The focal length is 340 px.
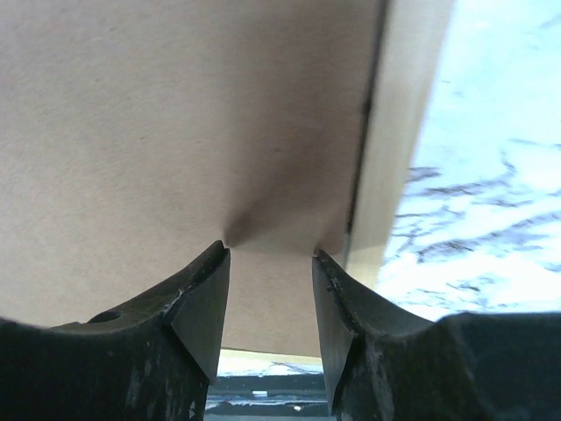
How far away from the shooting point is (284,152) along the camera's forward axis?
0.426 ft

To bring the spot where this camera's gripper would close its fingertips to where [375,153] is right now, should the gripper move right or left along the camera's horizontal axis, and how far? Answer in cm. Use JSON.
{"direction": "right", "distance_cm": 4.0}

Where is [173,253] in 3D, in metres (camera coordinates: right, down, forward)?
(-0.058, 0.021, 0.181)

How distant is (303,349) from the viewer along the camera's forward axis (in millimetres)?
245

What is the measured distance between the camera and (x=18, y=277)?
219 mm

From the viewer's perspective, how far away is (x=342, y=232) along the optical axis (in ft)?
0.517

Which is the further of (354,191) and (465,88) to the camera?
(354,191)

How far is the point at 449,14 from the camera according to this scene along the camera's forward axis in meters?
0.093

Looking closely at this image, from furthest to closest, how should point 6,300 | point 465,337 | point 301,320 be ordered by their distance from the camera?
point 6,300
point 301,320
point 465,337

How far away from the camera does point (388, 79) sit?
0.351 ft

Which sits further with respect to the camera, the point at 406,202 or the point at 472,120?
the point at 406,202

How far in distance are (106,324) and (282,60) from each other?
87mm

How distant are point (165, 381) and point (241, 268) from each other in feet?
0.354

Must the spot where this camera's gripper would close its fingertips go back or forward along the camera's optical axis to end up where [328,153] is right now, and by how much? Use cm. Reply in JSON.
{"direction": "back", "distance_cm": 2.1}

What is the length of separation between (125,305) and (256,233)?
8.3cm

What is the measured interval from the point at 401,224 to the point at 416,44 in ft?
0.260

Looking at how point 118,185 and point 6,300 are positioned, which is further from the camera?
point 6,300

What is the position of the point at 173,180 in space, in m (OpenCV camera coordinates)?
(-0.047, -0.014, 0.146)

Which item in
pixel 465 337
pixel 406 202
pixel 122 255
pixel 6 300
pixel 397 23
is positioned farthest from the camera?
pixel 6 300

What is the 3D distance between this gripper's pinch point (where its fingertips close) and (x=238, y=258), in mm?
33

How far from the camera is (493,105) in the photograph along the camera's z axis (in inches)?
4.36

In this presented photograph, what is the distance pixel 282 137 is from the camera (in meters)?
0.125

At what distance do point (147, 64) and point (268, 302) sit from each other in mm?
141

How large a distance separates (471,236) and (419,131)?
0.220ft

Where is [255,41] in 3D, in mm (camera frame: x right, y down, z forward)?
(-8, -52, 103)

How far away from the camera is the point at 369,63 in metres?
0.104

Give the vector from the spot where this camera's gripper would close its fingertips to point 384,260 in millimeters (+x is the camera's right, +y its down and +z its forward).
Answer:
(57, 4, 26)
